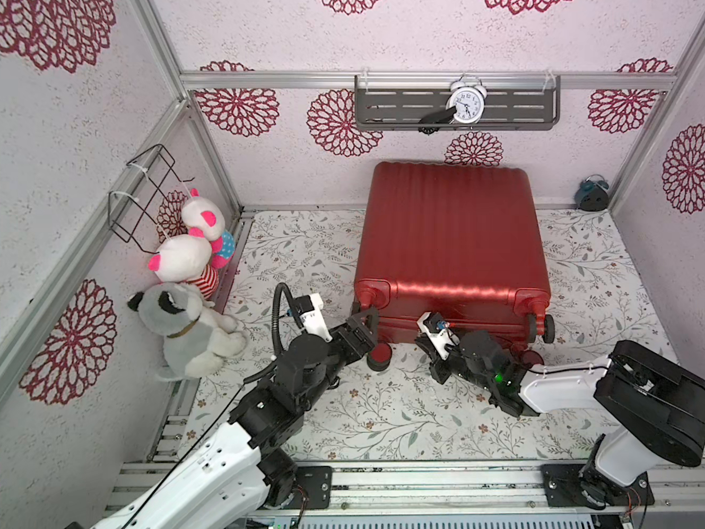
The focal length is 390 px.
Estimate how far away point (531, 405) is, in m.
0.641
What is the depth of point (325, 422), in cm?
83.9
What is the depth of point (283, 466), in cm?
65.9
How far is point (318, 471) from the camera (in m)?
0.770
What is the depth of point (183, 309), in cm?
80.8
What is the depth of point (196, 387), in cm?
89.2
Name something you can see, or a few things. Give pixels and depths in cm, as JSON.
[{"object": "white pink plush toy", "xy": [204, 218], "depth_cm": 93.7}, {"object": "grey white plush dog", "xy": [192, 329], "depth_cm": 84.5}]
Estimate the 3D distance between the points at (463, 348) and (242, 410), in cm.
35.9
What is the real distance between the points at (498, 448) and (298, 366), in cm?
49.0
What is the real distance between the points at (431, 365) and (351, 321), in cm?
19.5
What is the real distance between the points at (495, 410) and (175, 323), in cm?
69.1
